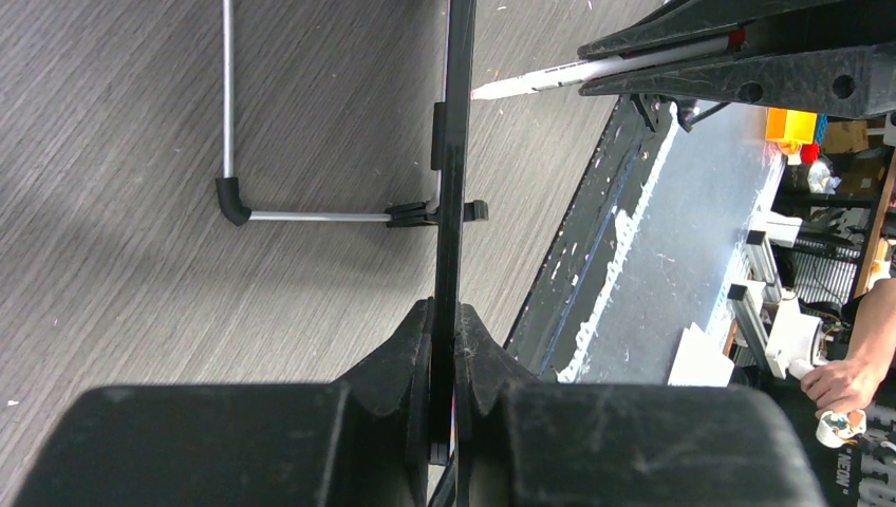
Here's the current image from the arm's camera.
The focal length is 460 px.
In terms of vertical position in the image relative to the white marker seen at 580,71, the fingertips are further down.
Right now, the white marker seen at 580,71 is 144 millimetres from the gripper tips.
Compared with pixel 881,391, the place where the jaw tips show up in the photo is higher.
